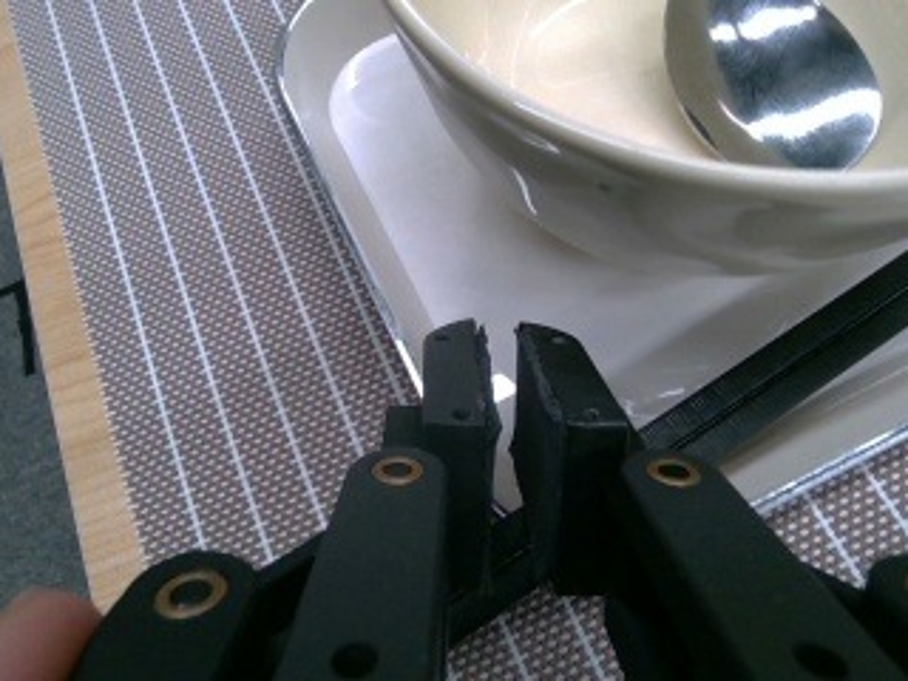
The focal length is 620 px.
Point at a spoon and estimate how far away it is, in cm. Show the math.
Pixel: (773, 72)
Opposite edges: (673, 85), (878, 85)
Apparent span = 878 − 673 = 205 px
True span ≈ 3.8 cm
Distance from the camera = focal length × true span / apparent span = 620 × 3.8 / 205 = 11.5 cm
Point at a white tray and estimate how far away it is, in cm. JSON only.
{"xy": [410, 214], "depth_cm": 14.7}
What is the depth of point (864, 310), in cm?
11.5
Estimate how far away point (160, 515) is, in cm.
13.2
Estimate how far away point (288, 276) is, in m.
0.148
